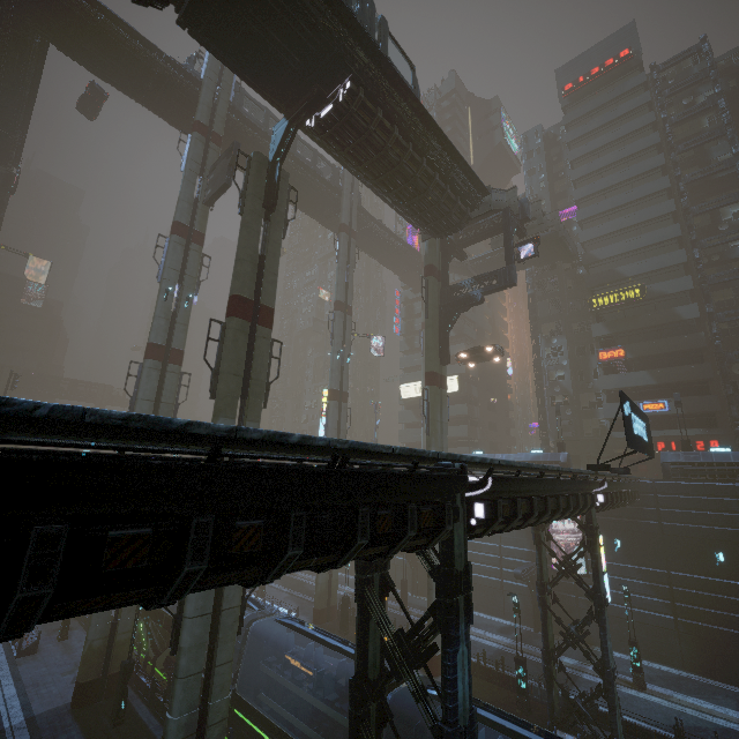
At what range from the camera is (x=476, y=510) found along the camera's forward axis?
9.47 m

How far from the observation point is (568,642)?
1758 centimetres

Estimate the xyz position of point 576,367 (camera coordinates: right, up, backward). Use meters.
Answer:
(24.77, 0.21, -44.16)

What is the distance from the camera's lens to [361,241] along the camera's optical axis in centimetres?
4888

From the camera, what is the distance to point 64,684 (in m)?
20.4

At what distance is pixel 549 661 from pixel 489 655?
9287 millimetres

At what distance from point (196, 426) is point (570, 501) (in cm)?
1524

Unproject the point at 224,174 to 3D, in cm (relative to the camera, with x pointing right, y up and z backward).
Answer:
(-986, 1324, -2514)

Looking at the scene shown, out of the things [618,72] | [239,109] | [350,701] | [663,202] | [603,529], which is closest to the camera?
[350,701]

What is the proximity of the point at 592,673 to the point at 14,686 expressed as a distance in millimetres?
33623

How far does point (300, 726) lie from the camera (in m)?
14.0

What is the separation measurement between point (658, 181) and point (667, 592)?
4012cm

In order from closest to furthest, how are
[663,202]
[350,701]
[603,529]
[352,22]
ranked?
[350,701], [352,22], [603,529], [663,202]

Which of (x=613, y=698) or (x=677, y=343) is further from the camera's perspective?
(x=677, y=343)

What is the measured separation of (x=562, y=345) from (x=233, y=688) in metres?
43.9

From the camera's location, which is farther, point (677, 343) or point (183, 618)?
point (677, 343)

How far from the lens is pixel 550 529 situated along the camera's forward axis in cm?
3069

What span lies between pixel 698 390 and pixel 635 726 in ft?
94.4

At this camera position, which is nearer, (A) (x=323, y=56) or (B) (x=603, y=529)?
(A) (x=323, y=56)

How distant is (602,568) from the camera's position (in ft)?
59.4

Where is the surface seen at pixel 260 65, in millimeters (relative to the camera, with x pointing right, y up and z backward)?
(-4900, 13664, -16594)

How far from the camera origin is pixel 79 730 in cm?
1688

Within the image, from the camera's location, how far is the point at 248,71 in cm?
1683
